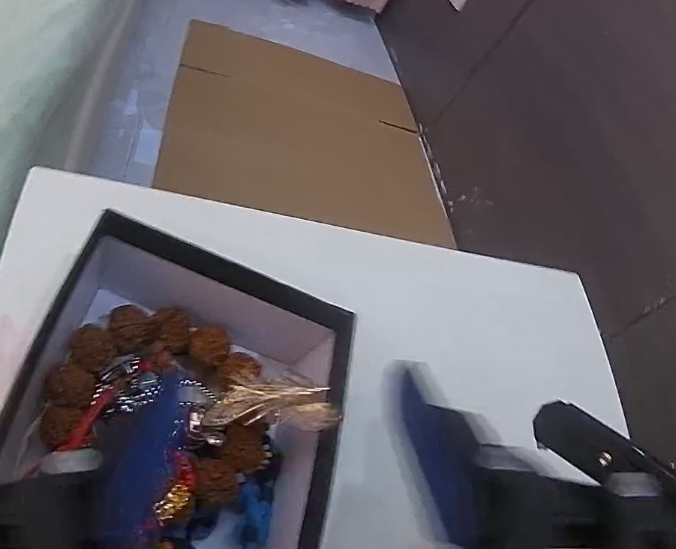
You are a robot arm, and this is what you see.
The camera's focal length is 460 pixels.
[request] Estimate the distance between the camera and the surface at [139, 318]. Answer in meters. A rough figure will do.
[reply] 0.17m
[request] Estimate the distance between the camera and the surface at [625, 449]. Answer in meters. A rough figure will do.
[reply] 0.14m
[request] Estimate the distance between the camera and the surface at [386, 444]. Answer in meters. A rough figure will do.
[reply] 0.23m
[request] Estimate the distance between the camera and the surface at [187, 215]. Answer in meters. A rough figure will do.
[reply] 0.24m
